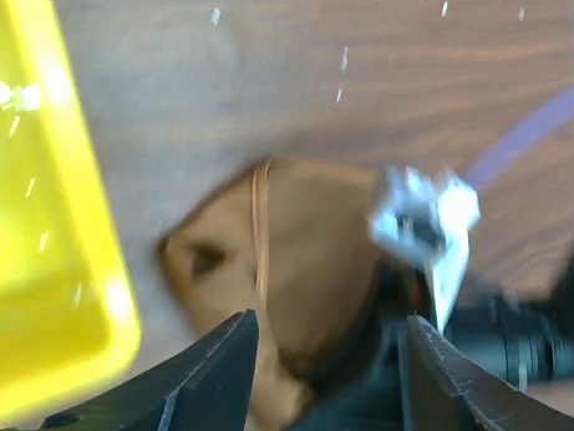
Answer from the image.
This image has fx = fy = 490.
lateral gap from the jaws to the rust-brown soft cloth napkin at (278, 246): Left: 3.9 cm.
jaw tips to the rust-brown soft cloth napkin forward along the approach axis: 11.9 cm.
